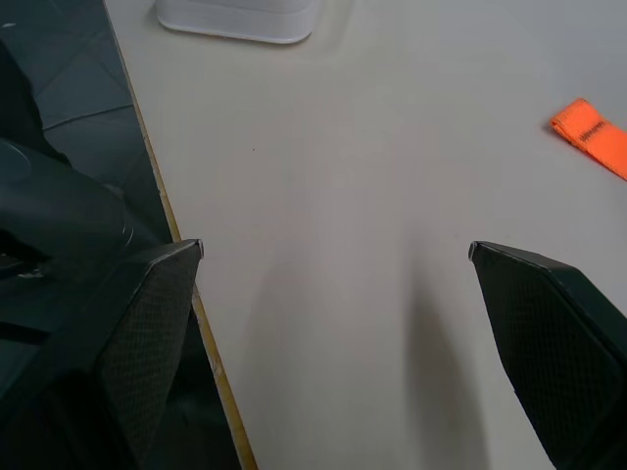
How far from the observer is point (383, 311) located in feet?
0.404

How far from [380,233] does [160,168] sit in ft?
0.302

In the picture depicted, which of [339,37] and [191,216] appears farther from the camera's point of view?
[339,37]

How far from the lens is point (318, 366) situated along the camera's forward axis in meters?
0.116

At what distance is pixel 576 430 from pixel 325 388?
0.065 meters

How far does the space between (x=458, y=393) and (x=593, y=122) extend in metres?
0.139

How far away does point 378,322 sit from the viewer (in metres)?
0.122

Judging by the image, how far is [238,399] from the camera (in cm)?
10.9

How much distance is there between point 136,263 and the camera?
7.4 cm

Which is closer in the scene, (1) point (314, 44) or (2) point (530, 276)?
(2) point (530, 276)

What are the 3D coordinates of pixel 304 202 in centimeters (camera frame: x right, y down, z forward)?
(-0.2, -1.2, 14.6)

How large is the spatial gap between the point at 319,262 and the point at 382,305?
0.083ft

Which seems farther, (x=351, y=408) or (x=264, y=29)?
(x=264, y=29)

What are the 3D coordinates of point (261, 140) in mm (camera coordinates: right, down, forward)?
(-20, -40, 164)

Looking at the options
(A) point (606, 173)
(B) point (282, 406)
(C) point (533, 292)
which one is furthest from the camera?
(A) point (606, 173)

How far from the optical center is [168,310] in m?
0.077

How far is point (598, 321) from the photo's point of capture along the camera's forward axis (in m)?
0.060

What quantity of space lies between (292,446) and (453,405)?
0.151 feet

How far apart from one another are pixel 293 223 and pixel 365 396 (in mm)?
63

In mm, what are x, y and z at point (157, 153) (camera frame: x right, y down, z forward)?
(-63, -34, 162)

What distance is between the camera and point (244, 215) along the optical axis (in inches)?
5.64

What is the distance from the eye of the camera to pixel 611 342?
57 mm

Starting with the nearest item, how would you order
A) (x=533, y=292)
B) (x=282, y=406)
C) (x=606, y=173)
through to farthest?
1. (x=533, y=292)
2. (x=282, y=406)
3. (x=606, y=173)
